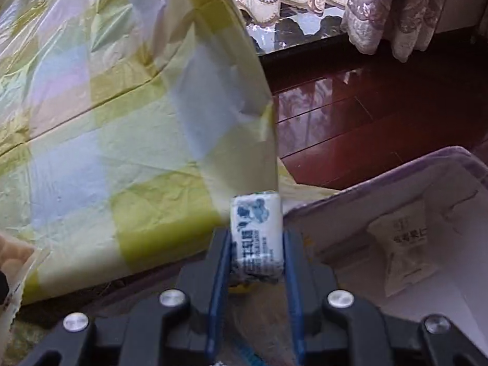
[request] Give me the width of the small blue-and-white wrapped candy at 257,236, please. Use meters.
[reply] about 0.019m
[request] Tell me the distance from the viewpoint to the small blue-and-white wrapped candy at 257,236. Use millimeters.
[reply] about 115mm
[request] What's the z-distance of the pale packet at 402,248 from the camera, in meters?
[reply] about 0.260m
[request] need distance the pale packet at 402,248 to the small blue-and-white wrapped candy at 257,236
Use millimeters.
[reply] about 201mm
